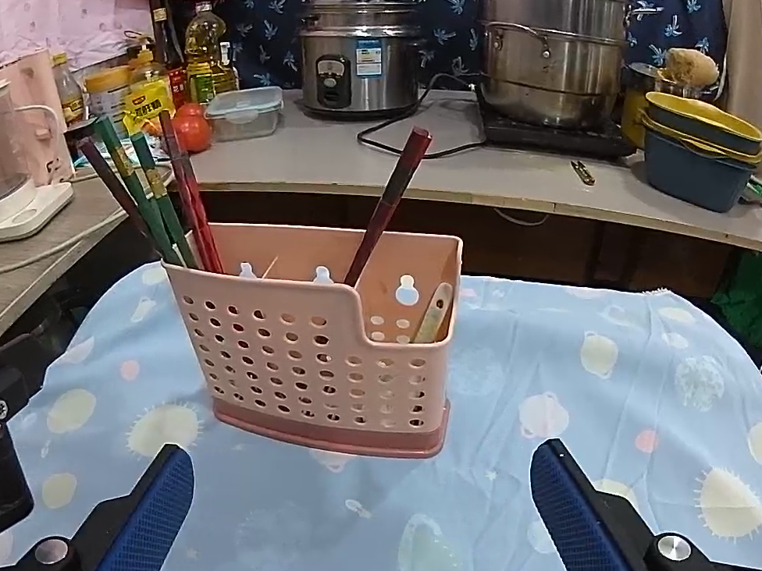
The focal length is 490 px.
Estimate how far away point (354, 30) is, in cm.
79.3
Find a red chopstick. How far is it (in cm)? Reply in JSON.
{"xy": [179, 163], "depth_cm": 31.3}
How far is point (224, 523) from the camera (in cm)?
30.2
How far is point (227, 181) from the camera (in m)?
0.70
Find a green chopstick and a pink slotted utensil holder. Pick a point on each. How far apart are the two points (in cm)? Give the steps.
Green chopstick: pixel (106, 131), depth ≈ 23.0 cm
Pink slotted utensil holder: pixel (301, 359), depth ≈ 30.4 cm
Gap across the image ≈ 16.9 cm
Depth gap = 30.4 - 23.0 = 7.4 cm
Distance = √(gap across the image² + depth gap²) = √(16.9² + 7.4²) = 18.4 cm
